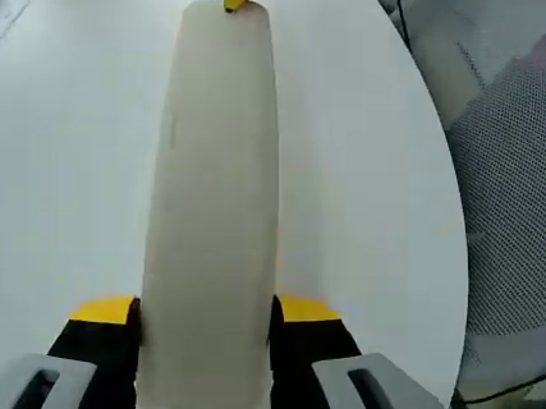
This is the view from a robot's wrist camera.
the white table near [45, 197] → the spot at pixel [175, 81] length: 6 in
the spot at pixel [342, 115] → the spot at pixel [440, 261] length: 6 in
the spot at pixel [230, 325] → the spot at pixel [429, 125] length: 10 in
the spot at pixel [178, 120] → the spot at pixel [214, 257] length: 2 in
